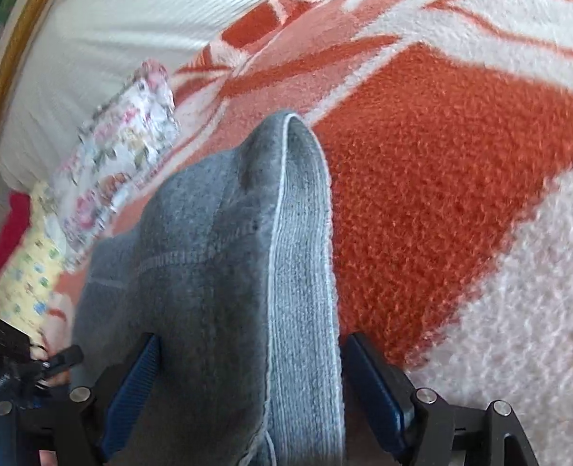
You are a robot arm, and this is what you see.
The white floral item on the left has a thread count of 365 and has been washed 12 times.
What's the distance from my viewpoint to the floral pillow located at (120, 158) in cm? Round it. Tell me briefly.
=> 47 centimeters or so.
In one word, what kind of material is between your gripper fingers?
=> Fabric
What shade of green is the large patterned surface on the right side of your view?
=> It isn't green; the patterned surface is rusty red and whitish.
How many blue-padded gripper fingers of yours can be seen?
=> Two of my blue-padded gripper fingers can be seen.
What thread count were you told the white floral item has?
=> A thread count of 365.
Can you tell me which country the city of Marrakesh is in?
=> Marrakesh is in Morocco.
